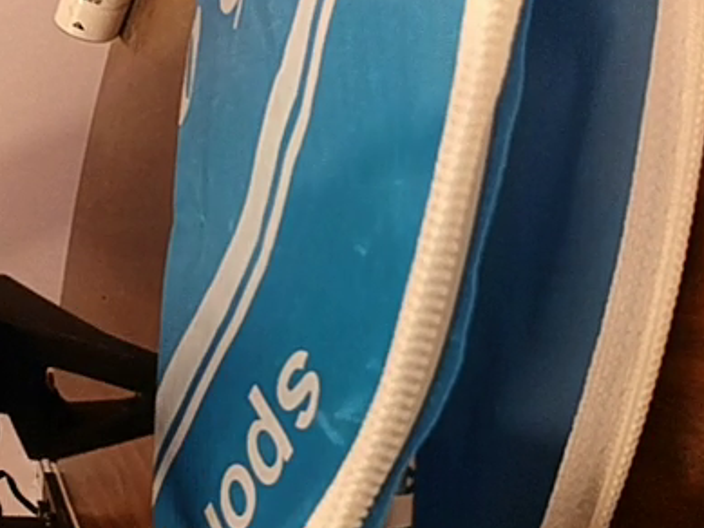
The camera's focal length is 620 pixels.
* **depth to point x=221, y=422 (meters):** 0.121
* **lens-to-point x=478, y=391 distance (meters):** 0.104
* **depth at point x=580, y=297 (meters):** 0.091
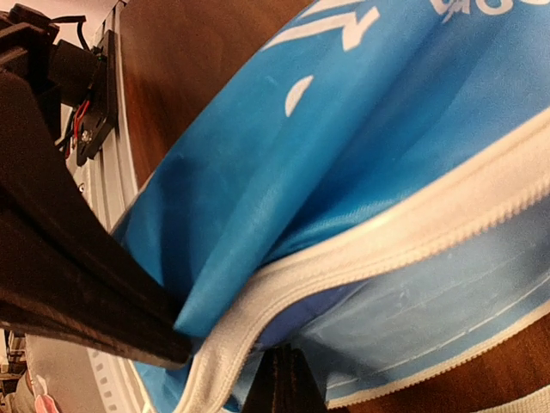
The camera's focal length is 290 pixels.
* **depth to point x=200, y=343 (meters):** 0.061
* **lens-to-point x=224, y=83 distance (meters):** 0.140
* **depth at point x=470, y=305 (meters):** 0.063
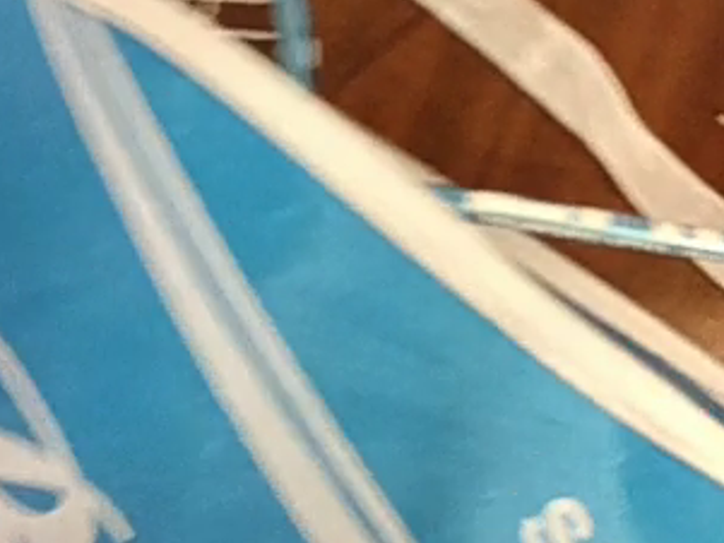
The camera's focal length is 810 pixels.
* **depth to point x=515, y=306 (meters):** 0.170
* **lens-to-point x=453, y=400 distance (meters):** 0.168
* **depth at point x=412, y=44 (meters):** 0.214
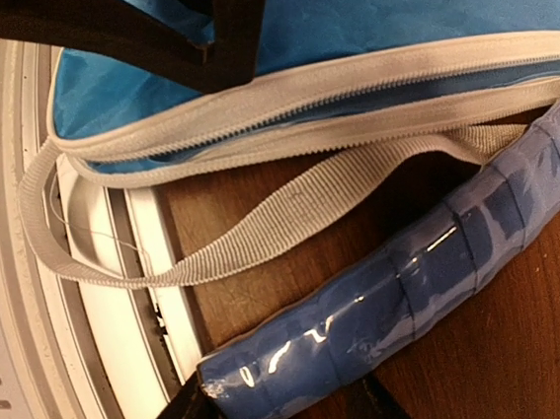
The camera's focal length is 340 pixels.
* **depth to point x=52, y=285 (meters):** 0.102
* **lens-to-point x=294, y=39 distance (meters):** 0.091
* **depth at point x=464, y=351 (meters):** 0.093
